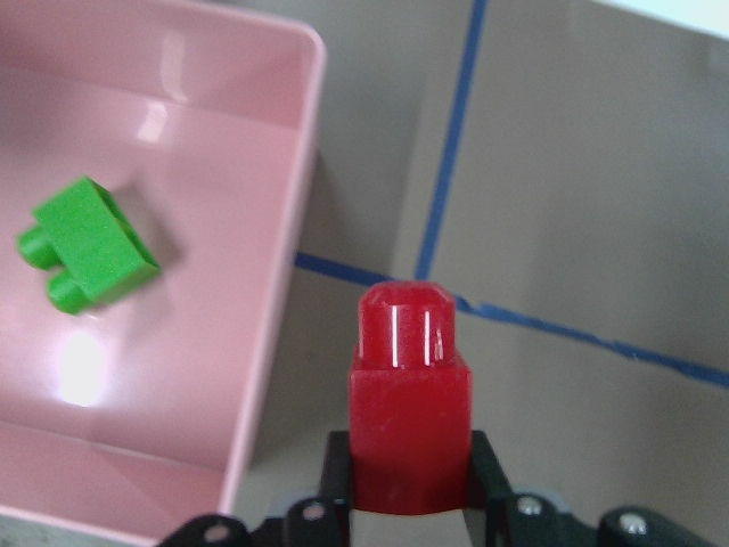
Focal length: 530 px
(1) Farther one, the spot at (477, 507) or the spot at (262, 37)?
Solution: That's the spot at (262, 37).
(2) The spot at (38, 378) is how far from the camera in inches?
Solution: It's roughly 12.5 in from the lens.
(3) Tell me the distance from the camera to the spot at (277, 202). Give it in inches.
Solution: Close to 13.2 in.
(4) Compute the depth of the spot at (466, 52) in camera coordinates. Give it in inches.
Solution: I'd estimate 14.0 in.
(5) Say which is more distant from the camera: the spot at (210, 60) or the spot at (230, 108).
Solution: The spot at (230, 108), it's more distant.
(6) What's the length of the vector from the spot at (466, 52) to the spot at (38, 378) in inches?
Solution: That's roughly 13.4 in.
